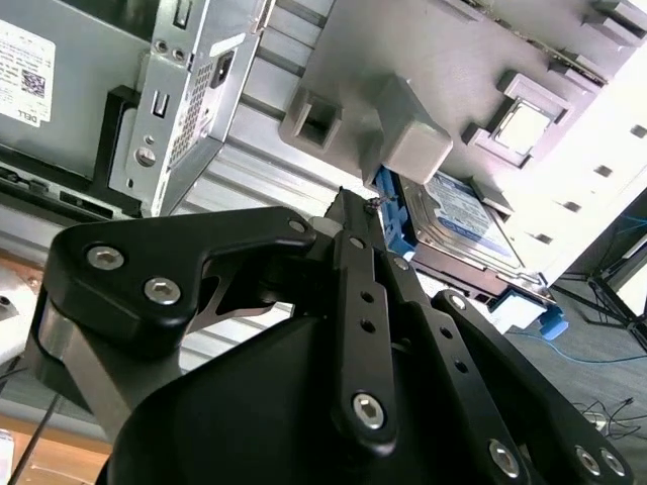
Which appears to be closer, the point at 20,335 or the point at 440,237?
the point at 440,237

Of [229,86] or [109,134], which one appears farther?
[229,86]

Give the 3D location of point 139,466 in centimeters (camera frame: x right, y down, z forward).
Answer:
(-2.4, 2.9, 5.1)

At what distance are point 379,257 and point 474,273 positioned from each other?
12.4 centimetres

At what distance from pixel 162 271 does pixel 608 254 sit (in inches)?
60.52

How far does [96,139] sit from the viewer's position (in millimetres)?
191

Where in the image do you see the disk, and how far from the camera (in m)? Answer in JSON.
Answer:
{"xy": [465, 218], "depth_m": 0.275}

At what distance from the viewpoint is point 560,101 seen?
12.05 inches

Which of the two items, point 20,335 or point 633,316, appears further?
point 633,316

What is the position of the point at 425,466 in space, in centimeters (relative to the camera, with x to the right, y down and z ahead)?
(1.7, 3.8, 6.6)

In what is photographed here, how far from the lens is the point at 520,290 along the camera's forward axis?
0.759 ft

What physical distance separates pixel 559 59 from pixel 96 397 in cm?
34.2

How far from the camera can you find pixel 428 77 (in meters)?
0.311

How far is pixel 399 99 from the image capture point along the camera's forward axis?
261 mm

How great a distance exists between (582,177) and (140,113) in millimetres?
365

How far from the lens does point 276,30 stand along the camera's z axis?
0.997 feet

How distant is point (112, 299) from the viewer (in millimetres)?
68

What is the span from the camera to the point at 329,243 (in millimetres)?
123
